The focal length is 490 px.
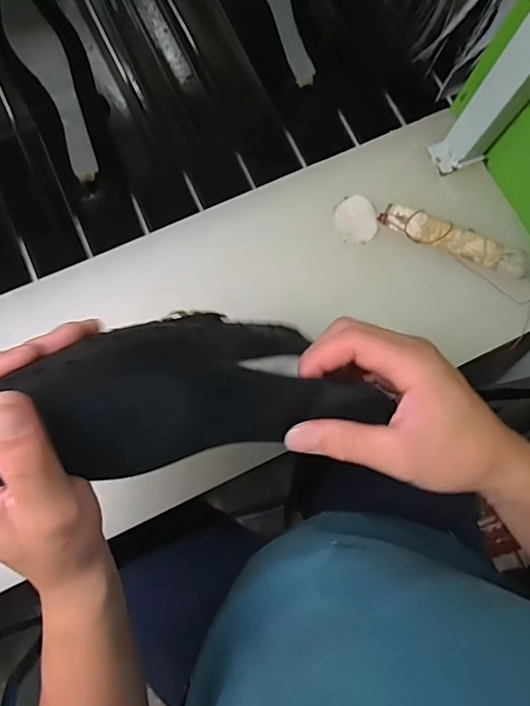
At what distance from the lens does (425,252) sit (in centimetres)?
46.6

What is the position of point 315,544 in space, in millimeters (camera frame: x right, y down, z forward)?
(40, 152, 404)

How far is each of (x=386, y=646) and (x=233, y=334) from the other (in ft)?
0.68

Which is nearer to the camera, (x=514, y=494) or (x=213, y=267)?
(x=514, y=494)

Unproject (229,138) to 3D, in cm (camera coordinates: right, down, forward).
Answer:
(-4.0, -24.2, 53.9)

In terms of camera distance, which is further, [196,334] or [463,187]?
[463,187]

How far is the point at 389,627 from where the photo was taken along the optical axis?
0.30 m

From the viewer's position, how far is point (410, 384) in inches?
11.79

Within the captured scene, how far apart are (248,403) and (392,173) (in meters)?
0.31

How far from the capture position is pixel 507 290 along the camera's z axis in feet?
1.52

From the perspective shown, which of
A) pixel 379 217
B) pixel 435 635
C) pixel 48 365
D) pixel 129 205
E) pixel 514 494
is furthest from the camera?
pixel 129 205

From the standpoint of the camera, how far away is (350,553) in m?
0.36

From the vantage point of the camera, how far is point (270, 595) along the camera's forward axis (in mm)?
399

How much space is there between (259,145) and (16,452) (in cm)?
43.8

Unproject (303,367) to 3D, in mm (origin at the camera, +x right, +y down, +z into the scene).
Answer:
(24, 8, 312)

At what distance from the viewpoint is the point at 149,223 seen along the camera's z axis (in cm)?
52.7

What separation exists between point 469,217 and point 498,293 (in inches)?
3.33

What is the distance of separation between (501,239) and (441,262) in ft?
0.21

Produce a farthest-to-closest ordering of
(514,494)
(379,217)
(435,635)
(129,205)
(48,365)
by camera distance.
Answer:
(129,205)
(379,217)
(514,494)
(435,635)
(48,365)

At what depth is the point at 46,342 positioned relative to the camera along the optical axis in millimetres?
251

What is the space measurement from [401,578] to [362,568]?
1.15 inches

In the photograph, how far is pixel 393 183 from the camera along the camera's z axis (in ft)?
1.60

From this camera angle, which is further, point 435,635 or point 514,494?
point 514,494
